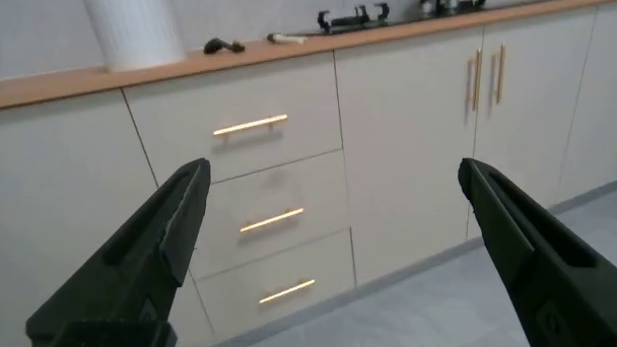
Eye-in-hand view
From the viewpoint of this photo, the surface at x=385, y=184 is 87.1 centimeters away.
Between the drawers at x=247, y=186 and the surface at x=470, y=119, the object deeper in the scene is the surface at x=470, y=119.
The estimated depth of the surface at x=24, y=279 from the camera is 62.6 centimeters.
